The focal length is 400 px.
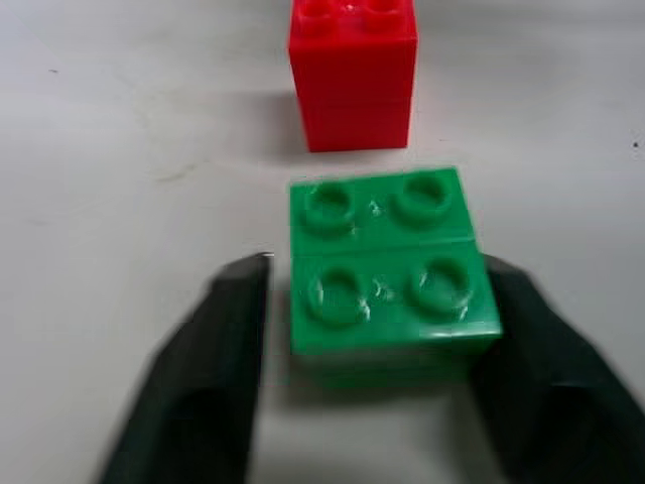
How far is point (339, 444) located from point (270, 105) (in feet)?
0.348

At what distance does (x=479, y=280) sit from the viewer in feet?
0.240

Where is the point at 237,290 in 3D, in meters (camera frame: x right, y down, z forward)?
(-0.018, 0.010, 0.082)

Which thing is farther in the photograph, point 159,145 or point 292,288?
point 159,145

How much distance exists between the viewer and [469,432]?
8.0cm

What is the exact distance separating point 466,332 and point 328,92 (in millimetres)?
68

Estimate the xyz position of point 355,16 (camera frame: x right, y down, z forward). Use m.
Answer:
(0.008, -0.054, 0.094)

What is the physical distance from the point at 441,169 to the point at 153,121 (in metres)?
0.106

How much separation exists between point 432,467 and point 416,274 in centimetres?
4.0

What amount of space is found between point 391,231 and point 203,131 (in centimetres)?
8.7

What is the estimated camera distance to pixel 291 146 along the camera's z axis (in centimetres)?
12.6

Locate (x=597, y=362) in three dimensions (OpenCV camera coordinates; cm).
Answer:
(4.5, 1.9, 6.4)

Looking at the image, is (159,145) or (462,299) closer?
(462,299)

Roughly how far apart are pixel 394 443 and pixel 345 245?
0.139 feet

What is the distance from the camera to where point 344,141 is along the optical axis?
0.117 metres

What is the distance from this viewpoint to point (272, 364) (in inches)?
3.55

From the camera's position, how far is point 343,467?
80 millimetres

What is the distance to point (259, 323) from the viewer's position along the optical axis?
87 millimetres

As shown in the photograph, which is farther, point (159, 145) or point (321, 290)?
point (159, 145)

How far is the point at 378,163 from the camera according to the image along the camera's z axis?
0.119 m

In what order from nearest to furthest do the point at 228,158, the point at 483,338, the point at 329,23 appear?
1. the point at 483,338
2. the point at 329,23
3. the point at 228,158

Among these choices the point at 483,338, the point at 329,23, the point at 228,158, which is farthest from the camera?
the point at 228,158

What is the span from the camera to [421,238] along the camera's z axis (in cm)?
7.3
